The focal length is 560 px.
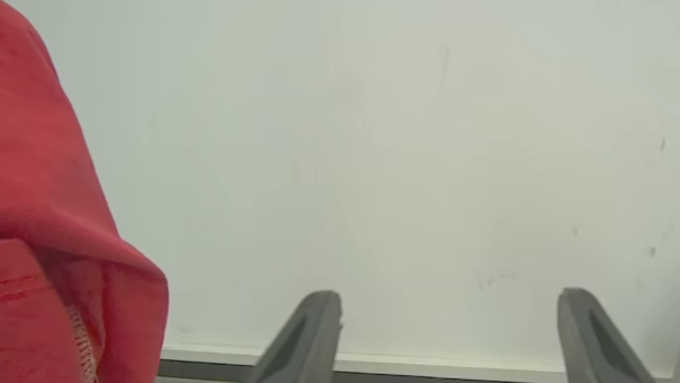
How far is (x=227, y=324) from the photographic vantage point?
0.853 m

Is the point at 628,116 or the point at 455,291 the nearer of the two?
the point at 628,116

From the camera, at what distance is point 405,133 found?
641mm

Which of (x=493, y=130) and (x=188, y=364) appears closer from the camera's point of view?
(x=493, y=130)

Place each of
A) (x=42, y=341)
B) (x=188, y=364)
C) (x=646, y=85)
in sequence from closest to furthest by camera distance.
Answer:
(x=42, y=341) → (x=646, y=85) → (x=188, y=364)

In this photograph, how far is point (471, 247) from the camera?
65.7 centimetres

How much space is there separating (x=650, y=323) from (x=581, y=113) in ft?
0.915

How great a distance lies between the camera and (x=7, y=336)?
18.9 centimetres

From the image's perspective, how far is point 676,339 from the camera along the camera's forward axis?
58.8 cm

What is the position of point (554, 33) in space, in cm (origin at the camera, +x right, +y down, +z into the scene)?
(21.3, -16.1, 54.4)

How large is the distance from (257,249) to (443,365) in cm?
30.1

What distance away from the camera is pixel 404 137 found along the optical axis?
64.3 centimetres

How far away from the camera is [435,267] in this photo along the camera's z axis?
68.6 cm

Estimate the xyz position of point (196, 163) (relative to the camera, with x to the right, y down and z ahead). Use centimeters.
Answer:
(-17.8, -3.1, 76.7)

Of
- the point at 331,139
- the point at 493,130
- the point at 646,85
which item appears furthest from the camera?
the point at 331,139

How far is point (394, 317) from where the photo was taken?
73.6cm

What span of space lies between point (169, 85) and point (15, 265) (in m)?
0.578

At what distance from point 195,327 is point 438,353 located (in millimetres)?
384

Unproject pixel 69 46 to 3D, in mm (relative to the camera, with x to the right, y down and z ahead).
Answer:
(-319, -169, 774)

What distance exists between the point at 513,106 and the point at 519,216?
127mm

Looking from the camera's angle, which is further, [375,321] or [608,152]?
[375,321]

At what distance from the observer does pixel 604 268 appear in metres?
0.598
